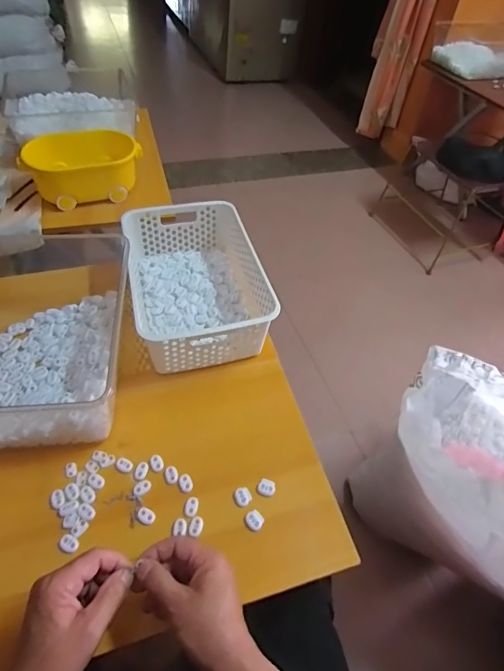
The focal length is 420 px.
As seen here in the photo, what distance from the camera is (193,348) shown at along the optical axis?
62.0cm

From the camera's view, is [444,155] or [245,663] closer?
[245,663]

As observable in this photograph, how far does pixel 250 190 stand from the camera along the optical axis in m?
1.964

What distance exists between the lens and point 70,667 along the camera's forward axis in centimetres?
38.5

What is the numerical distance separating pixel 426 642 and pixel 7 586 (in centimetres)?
81.6

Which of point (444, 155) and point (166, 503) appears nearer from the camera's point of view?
point (166, 503)

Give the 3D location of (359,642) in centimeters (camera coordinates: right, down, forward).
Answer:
(21.7, 61.7, 94.5)

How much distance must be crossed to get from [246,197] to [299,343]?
829 millimetres

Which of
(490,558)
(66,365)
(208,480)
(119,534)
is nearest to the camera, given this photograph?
(119,534)

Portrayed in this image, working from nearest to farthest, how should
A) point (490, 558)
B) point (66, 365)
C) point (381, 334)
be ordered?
point (66, 365), point (490, 558), point (381, 334)

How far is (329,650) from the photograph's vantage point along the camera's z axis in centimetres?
56.4

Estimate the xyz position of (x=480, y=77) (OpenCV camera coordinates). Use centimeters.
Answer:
(90.5, -102.7, 158.4)

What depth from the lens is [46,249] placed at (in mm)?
985

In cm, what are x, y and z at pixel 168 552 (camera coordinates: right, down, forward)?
(-8.5, 21.7, 45.8)

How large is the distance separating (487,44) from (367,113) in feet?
1.991

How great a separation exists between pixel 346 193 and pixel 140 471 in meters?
1.793

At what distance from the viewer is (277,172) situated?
2044 mm

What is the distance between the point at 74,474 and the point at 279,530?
267mm

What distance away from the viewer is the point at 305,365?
1450 mm

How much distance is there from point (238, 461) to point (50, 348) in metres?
0.339

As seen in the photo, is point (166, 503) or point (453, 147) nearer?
point (166, 503)

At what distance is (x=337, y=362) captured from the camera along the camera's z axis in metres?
1.450

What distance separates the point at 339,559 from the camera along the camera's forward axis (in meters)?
0.532
